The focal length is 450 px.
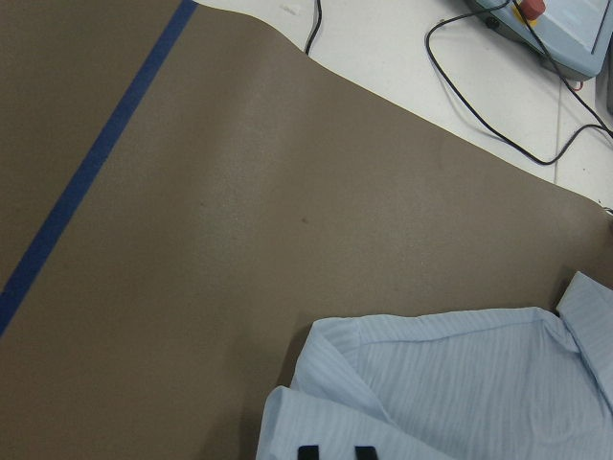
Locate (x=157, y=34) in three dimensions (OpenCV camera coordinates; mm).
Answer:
(-93, -123, 277)

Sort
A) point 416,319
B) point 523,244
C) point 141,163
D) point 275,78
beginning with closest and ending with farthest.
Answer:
point 141,163, point 416,319, point 275,78, point 523,244

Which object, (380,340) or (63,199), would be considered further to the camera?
(380,340)

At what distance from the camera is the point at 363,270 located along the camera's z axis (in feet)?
0.893

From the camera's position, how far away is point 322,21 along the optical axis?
1.550 feet

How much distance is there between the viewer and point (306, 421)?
0.205 meters

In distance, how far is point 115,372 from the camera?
209mm

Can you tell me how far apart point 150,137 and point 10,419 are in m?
0.153

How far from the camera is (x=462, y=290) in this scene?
0.292 metres

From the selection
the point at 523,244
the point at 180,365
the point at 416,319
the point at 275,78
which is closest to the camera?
the point at 180,365

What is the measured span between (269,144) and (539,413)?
9.42 inches

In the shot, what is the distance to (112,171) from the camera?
240 millimetres

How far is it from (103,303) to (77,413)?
0.050 meters

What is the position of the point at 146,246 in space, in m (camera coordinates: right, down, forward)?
(-0.084, 0.007, 0.233)

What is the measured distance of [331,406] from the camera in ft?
0.692

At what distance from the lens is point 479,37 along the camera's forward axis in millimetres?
554

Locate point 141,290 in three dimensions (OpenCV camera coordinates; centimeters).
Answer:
(-8.4, 2.9, 22.5)

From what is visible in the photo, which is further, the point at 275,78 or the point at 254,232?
the point at 275,78

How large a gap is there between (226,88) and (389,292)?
163 millimetres

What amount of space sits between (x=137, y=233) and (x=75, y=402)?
0.085 meters

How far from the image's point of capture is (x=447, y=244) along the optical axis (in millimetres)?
300

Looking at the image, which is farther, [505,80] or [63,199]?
[505,80]

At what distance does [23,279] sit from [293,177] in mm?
153
